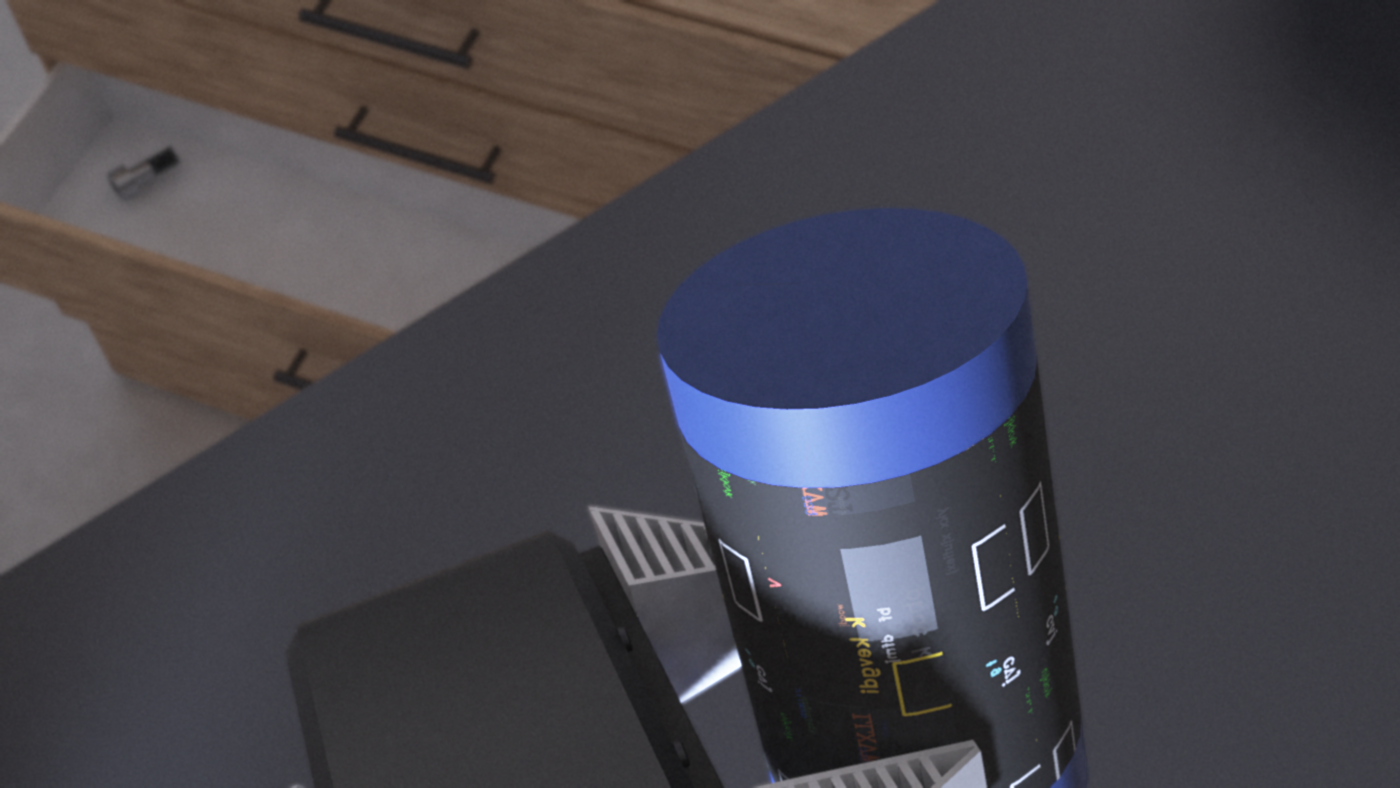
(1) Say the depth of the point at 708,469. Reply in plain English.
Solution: The point at 708,469 sits about 294 millimetres away.
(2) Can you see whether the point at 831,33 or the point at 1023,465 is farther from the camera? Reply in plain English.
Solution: I think the point at 831,33.
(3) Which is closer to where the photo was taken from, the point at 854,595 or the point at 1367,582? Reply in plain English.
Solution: Should be the point at 854,595.
